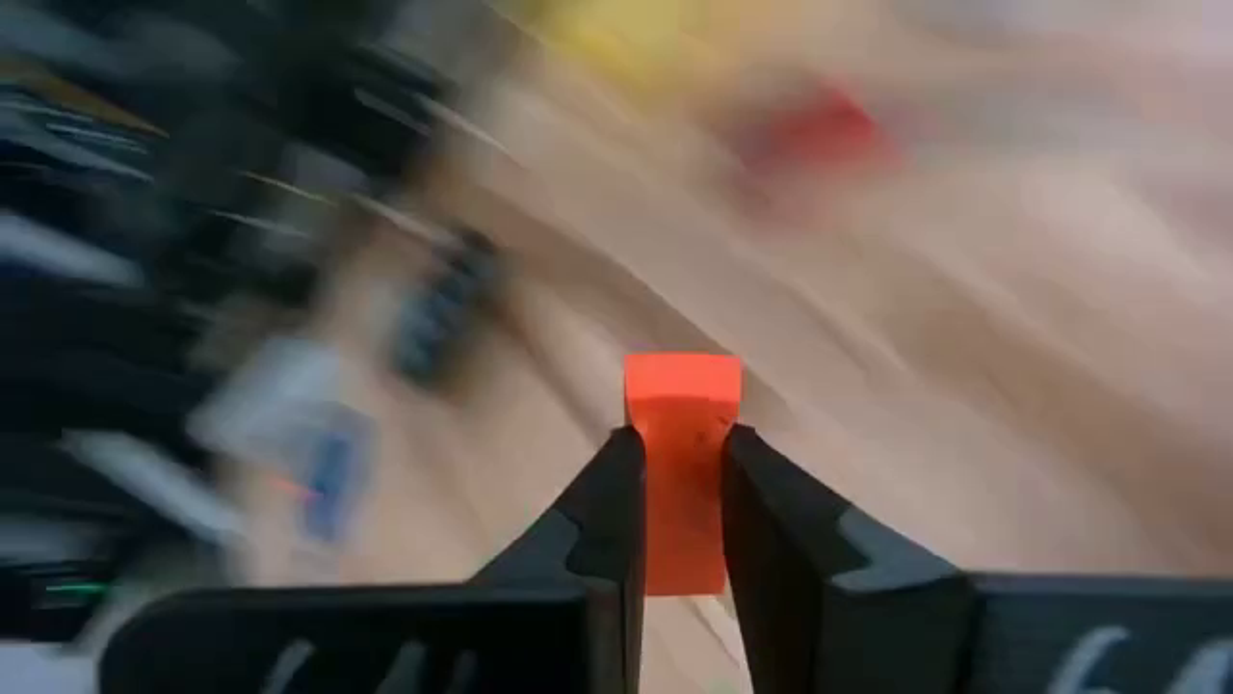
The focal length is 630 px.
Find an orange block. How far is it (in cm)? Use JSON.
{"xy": [682, 386], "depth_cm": 10.2}
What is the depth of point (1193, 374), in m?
0.210
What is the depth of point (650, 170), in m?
0.417
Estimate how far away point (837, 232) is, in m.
0.314
